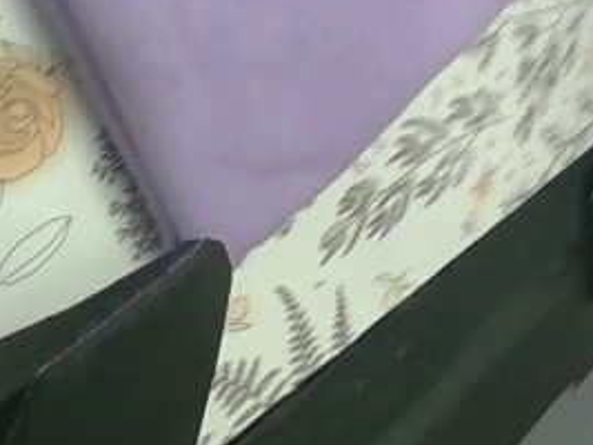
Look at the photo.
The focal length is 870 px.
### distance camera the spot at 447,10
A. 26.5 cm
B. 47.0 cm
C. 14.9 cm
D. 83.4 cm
A. 26.5 cm

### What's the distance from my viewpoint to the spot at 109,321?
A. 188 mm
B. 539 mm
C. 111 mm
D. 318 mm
C. 111 mm

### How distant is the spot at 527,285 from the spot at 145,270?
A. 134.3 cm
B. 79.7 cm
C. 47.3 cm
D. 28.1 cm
D. 28.1 cm

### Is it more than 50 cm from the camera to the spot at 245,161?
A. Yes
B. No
B. No

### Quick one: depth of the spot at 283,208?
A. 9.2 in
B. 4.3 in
A. 9.2 in

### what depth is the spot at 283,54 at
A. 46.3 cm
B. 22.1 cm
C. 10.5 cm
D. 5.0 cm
B. 22.1 cm

